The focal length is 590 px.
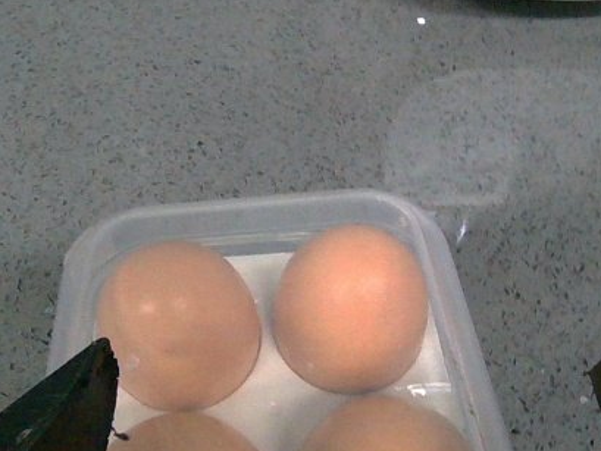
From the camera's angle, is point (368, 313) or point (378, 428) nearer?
point (378, 428)

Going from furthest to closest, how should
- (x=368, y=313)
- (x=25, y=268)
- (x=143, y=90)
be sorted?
(x=143, y=90), (x=25, y=268), (x=368, y=313)

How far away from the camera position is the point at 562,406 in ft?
0.605

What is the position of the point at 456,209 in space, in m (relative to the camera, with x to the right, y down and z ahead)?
(0.063, -0.006, 0.237)

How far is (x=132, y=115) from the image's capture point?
0.855ft

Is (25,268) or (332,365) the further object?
(25,268)

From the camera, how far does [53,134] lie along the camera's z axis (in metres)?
0.251

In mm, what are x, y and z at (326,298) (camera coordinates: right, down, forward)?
(6, 18, 142)

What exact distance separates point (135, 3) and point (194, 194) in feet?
0.472

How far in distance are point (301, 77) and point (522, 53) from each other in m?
0.119

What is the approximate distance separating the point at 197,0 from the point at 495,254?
0.695ft

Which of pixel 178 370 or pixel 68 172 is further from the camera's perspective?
pixel 68 172

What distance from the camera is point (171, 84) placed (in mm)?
275

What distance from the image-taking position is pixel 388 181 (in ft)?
0.800

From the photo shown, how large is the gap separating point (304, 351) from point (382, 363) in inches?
0.77

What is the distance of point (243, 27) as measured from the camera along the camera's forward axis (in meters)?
0.308

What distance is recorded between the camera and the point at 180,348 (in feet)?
0.431

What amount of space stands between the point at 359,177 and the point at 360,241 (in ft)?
0.337

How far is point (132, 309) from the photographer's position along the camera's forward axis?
0.431 ft

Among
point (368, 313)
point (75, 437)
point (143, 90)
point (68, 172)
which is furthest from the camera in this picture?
point (143, 90)

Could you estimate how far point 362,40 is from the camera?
306 mm

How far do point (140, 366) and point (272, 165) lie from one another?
13.2 centimetres

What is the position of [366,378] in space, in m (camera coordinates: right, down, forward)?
(0.017, 0.038, 0.146)
